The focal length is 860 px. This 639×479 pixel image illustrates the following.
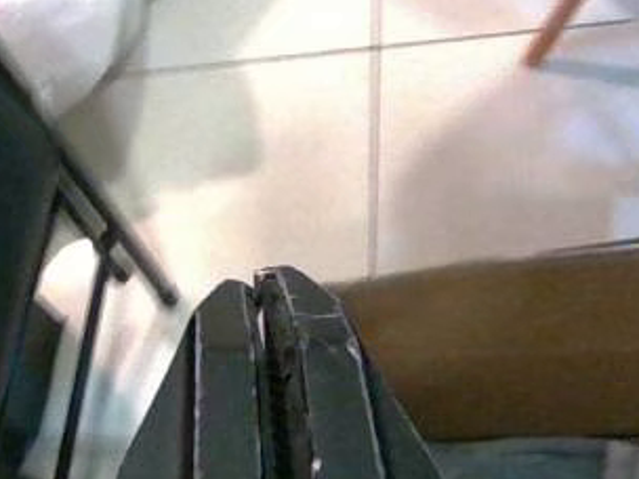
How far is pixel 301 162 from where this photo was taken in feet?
3.220

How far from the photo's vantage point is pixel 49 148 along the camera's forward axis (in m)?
0.631

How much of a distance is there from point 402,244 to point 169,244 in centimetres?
25.9

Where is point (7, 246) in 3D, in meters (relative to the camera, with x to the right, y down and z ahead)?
(-0.214, 0.005, 0.569)

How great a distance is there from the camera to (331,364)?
0.082 metres

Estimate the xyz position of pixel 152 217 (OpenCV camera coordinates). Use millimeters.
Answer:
(-195, -26, 983)

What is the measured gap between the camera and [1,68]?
0.579 meters

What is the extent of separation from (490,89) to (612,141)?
0.463 ft

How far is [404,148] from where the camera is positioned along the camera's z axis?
96.5cm

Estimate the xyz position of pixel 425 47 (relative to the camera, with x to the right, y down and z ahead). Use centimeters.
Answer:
(12.2, -22.7, 102.8)

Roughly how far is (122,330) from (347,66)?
0.413 metres

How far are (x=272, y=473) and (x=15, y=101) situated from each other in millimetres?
568

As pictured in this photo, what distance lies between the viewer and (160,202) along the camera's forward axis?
99.2 centimetres

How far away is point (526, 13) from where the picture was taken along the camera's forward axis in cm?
102.1

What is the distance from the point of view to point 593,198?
89.4 cm

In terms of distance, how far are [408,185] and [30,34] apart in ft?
1.460

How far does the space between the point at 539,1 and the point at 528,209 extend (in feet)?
0.906

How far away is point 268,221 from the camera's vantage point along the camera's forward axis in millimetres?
951
